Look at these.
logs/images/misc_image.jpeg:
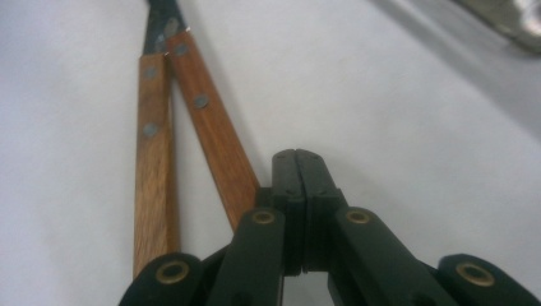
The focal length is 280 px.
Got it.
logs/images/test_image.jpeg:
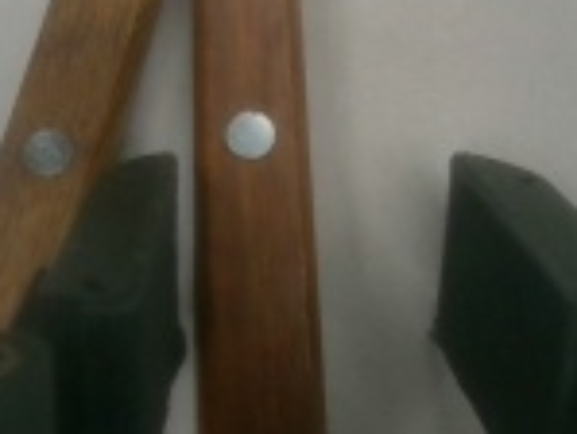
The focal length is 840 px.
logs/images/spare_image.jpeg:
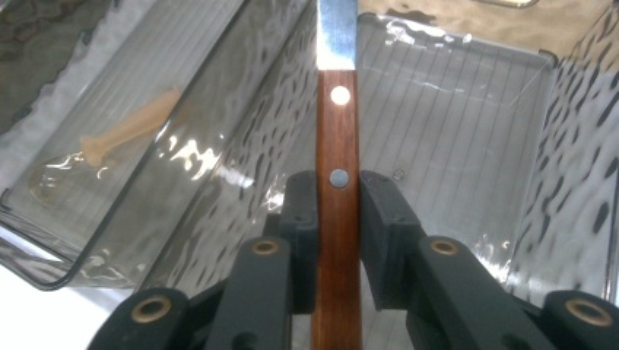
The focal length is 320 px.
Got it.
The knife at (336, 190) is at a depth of 9.0 cm.
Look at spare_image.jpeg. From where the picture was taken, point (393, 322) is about 17.6 cm away.
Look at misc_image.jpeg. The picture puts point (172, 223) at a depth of 10.2 cm.
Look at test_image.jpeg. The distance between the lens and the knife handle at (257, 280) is 8.4 cm.
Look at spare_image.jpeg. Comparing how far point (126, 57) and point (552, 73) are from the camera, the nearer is point (552, 73).
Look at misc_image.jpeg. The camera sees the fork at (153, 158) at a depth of 9.5 cm.
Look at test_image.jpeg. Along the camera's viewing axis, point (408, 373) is 11.3 cm out.
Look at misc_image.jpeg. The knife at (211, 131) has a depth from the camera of 9.5 cm.
